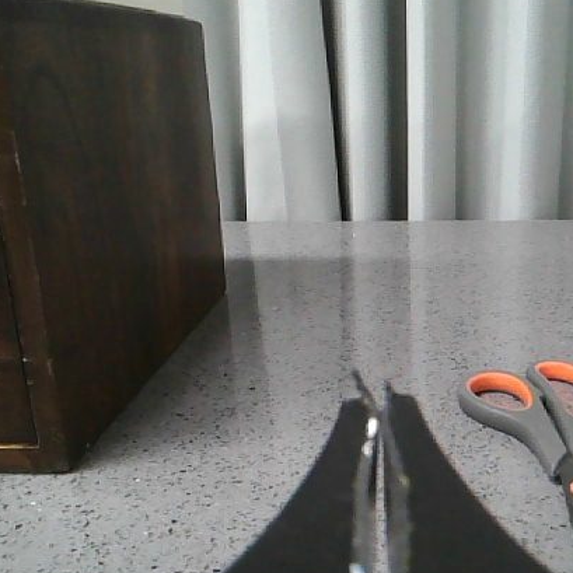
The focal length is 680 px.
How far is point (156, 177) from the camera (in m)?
0.404
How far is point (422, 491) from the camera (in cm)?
8.3
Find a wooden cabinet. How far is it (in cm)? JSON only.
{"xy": [94, 219], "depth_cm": 33.1}
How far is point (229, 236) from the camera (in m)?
0.718
